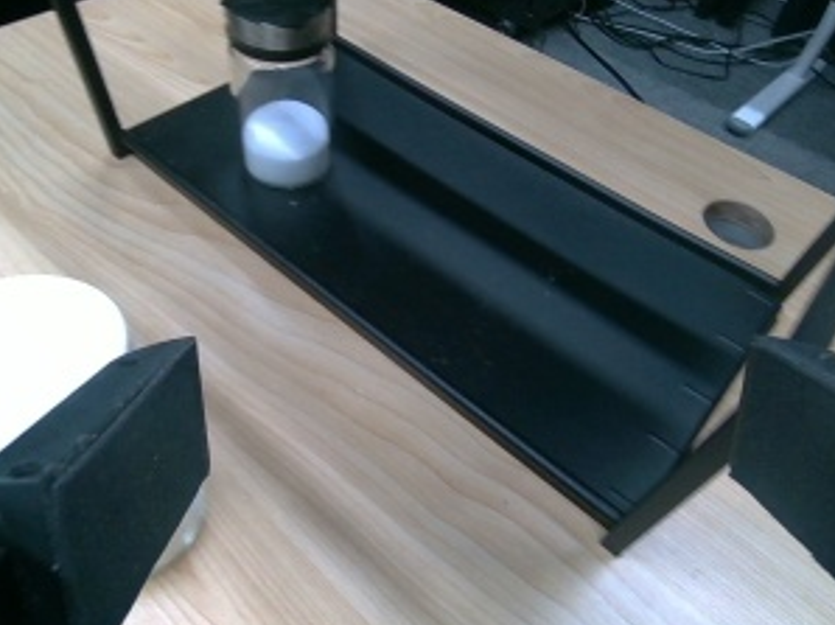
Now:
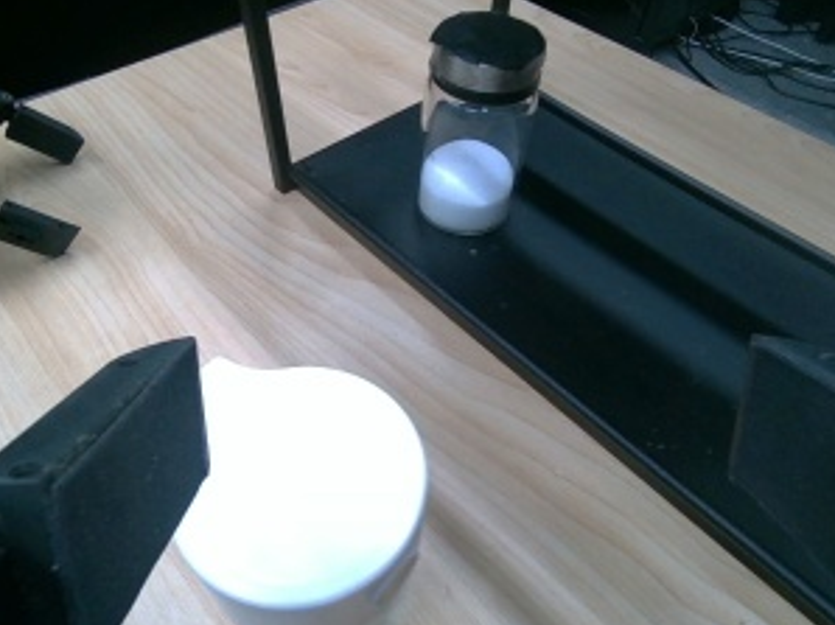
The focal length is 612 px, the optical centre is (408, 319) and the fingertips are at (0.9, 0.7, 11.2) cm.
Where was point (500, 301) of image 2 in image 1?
[313, 245]
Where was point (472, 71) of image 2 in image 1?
[256, 30]
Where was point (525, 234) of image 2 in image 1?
[345, 185]
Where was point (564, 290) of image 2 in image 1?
[375, 233]
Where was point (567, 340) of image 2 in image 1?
[372, 276]
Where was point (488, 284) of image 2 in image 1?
[305, 232]
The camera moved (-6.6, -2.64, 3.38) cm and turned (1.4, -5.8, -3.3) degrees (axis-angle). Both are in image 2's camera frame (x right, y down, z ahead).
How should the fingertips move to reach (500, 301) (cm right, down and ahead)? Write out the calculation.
Match in image 1: (313, 245)
Lens distortion: small
Without the rotation = (313, 245) rotated by (-1.4, 5.8, 3.3) degrees = (380, 257)
Shift in x = 380 - 500 = -120 px
Pixels from centre = 380 - 408 = -28 px
Depth = (focal length · move right - pixels from centre · move ahead) / shift = (612 · (-6.6) - (-28) · 3.38) / (-120) = (-4039.2 - (-94.64)) / (-120) = -3944.56 / (-120) = 32.9 cm
Right of the camera = (x - centre x) · depth / focal length = (500 - 408) · 32.9 / 612 = 4.9 cm
Down from the camera = (y - centre y) · depth / focal length = (301 - 319) · 32.9 / 612 = -1.0 cm
From the fingertips = (right, down, depth) - fingertips = (4.9, -1.0, 32.9) - (0.9, 0.7, 11.2) = (4.0, -1.7, 21.7) cm
If I closed now, would that point be between the fingertips? no
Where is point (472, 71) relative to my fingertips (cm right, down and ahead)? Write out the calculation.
Match in image 1: (256, 30)
Lens distortion: small
Without the rotation = (256, 30) rotated by (-1.4, 5.8, 3.3) degrees = (337, 47)
Shift in x = 337 - 472 = -135 px
Pixels from centre = 337 - 408 = -71 px
Depth = (focal length · move right - pixels from centre · move ahead) / shift = (612 · (-6.6) - (-71) · 3.38) / (-135) = (-4039.2 - (-239.98)) / (-135) = -3799.22 / (-135) = 28.1 cm
Right of the camera = (x - centre x) · depth / focal length = (472 - 408) · 28.1 / 612 = 2.9 cm
Down from the camera = (y - centre y) · depth / focal length = (71 - 319) · 28.1 / 612 = -11.4 cm
From the fingertips = (right, down, depth) - fingertips = (2.9, -11.4, 28.1) - (0.9, 0.7, 11.2) = (2.0, -12.1, 16.9) cm
If I closed now, would that point be between the fingertips? no
